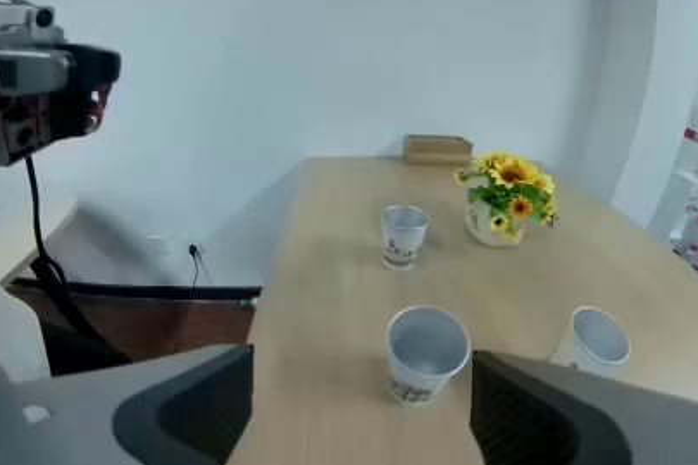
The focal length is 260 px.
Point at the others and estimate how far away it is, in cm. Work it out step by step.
Position in the image: (404, 235)
Edges: (405, 205), (405, 266)
Span in the image = 266 − 205 = 61 px
True span ≈ 9.8 cm
Distance = focal length × true span ÷ span in the image = 260 × 9.8 ÷ 61 = 41.8 cm
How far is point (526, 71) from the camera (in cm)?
81.6
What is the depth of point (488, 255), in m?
0.456
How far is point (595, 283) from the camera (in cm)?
37.8
